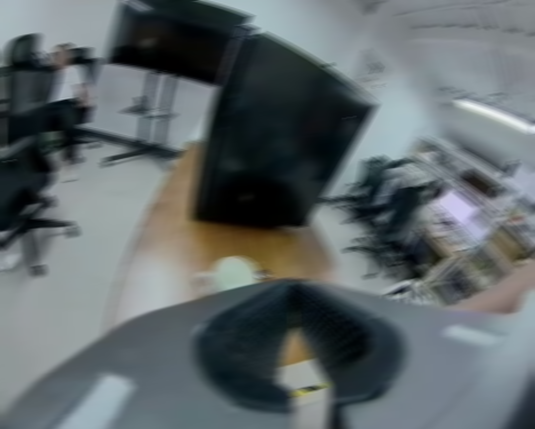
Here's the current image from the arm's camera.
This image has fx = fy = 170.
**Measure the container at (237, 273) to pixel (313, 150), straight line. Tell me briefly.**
Best guess: 0.34 meters.

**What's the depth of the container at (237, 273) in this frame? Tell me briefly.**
I'd say 0.31 meters.

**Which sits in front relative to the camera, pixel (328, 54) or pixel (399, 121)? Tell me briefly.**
Pretty sure it's pixel (328, 54).

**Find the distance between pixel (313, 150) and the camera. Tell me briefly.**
I'd estimate 0.42 meters.

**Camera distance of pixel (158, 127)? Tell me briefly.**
About 1.70 meters.

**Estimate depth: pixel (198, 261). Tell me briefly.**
0.40 meters, roughly.

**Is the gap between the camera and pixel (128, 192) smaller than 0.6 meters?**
no

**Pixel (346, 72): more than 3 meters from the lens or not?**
no

